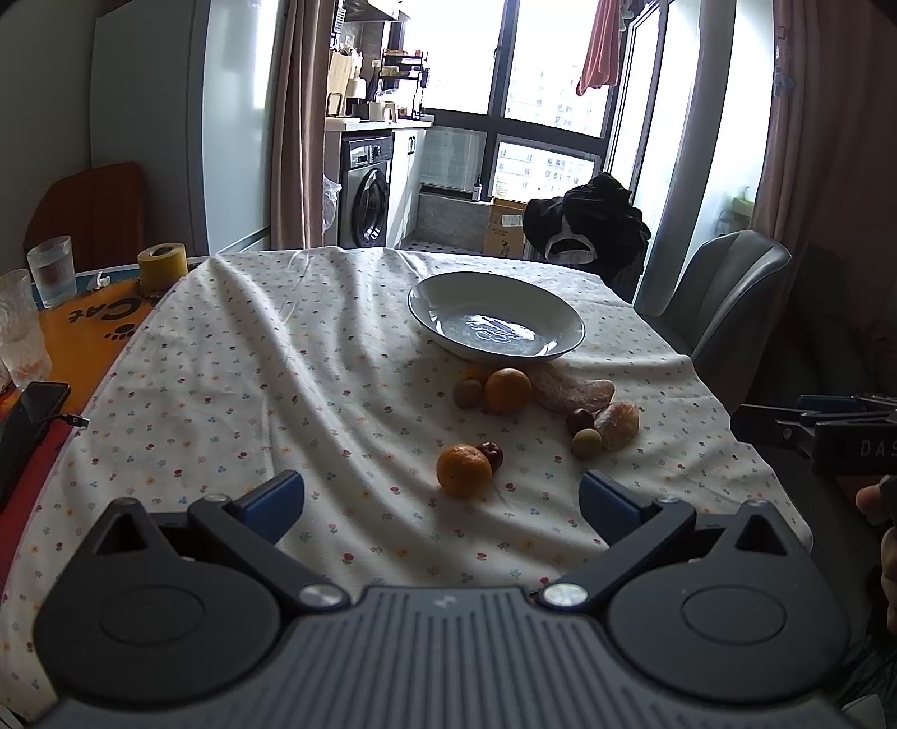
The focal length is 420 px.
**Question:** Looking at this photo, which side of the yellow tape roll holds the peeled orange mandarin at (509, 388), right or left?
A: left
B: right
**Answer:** B: right

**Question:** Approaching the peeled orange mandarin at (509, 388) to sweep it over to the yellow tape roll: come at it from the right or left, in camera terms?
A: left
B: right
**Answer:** B: right

